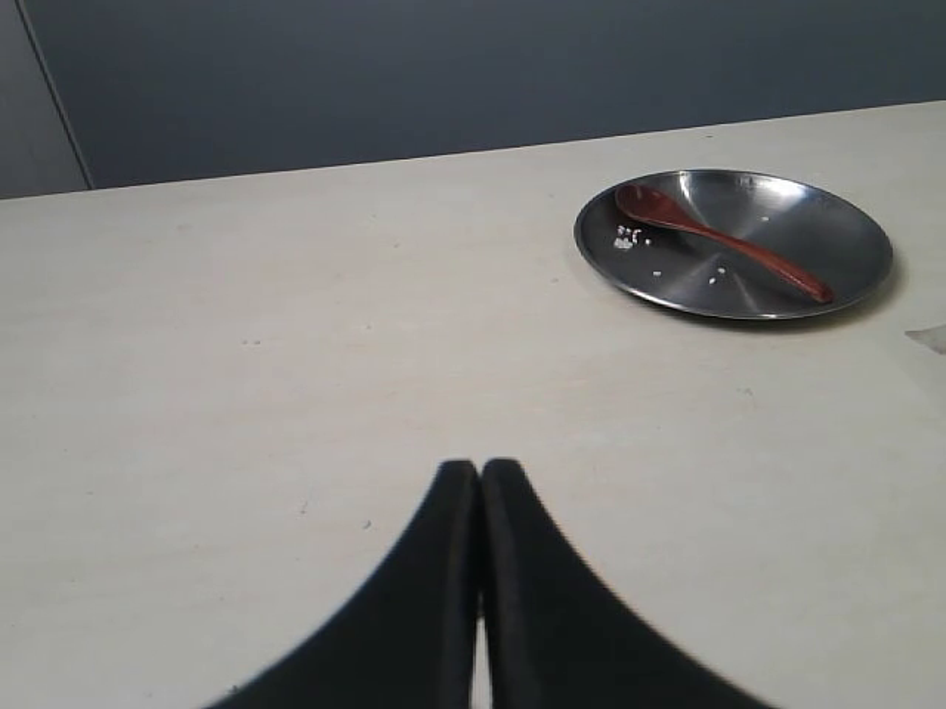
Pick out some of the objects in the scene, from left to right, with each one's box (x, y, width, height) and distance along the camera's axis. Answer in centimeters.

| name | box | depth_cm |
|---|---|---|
| dark metal plate | [575, 170, 318, 149] | 48.8 |
| red spoon | [615, 185, 219, 118] | 52.7 |

